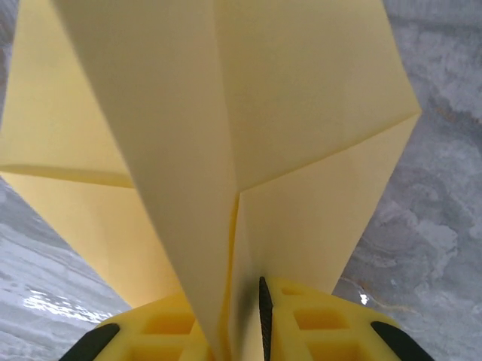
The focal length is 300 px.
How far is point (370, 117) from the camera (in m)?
0.076
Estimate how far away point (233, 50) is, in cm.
7.3
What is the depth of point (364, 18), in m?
0.070
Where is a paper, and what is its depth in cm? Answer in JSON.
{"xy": [230, 103], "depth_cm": 7.7}
